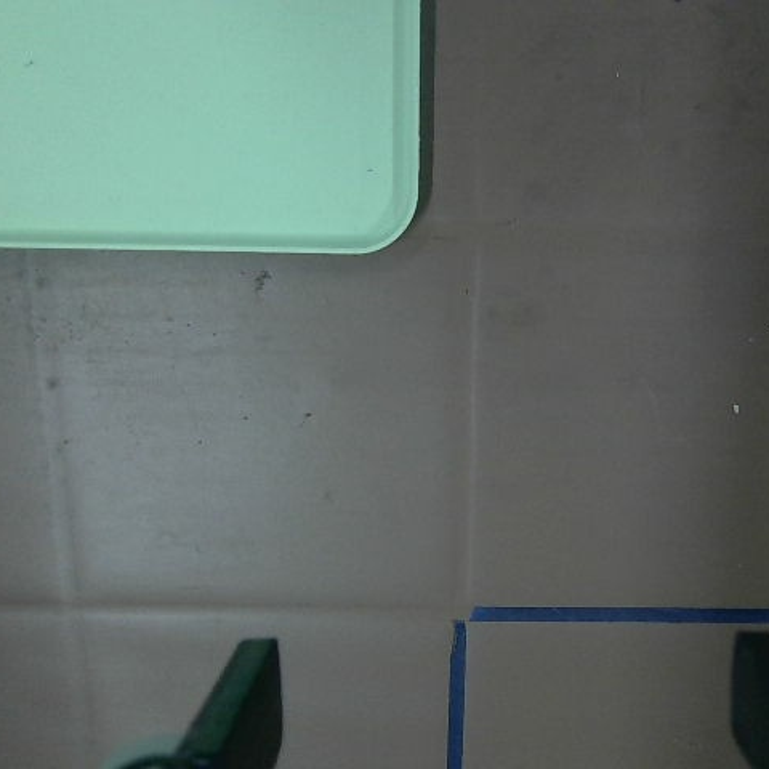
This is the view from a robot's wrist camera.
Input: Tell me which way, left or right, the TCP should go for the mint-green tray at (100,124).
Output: left
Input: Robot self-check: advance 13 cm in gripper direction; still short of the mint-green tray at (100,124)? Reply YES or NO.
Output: YES
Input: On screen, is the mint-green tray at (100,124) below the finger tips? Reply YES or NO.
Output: NO
